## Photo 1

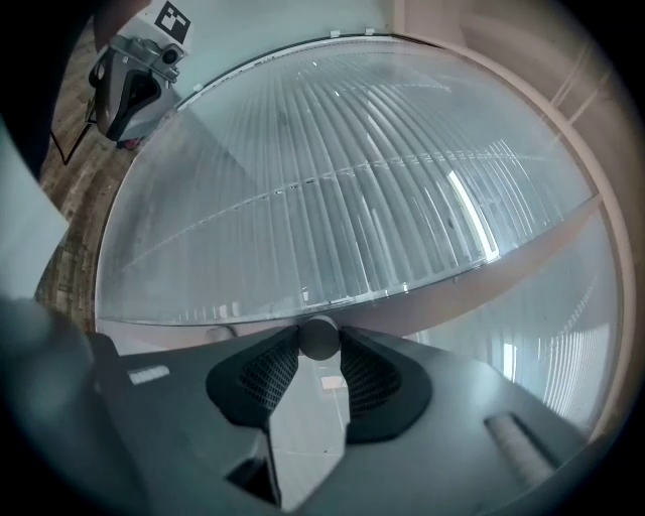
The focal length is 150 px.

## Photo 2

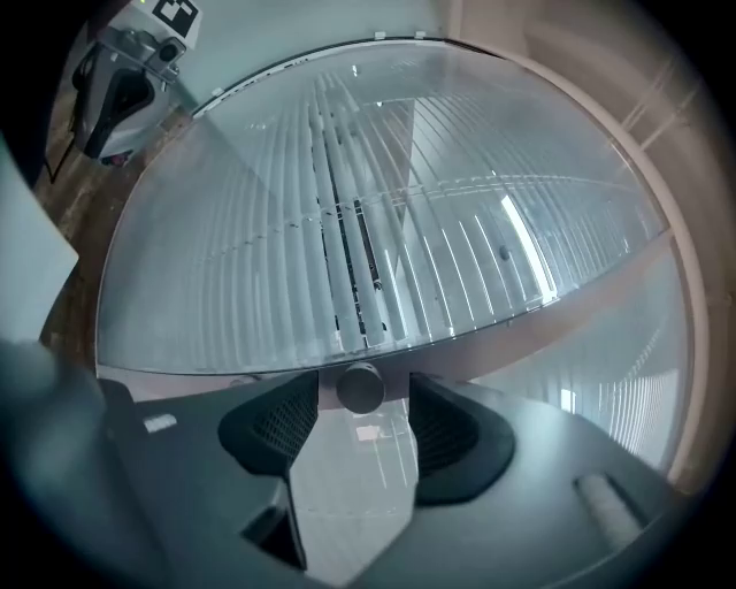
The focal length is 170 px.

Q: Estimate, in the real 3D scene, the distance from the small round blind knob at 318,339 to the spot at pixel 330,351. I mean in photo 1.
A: 0.5 inches
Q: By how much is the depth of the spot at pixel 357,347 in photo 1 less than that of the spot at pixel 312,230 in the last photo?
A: 2.8 inches
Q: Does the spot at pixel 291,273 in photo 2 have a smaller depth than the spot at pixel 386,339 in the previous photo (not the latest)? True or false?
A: false
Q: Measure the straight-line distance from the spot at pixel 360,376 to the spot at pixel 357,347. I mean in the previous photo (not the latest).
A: 0.7 inches
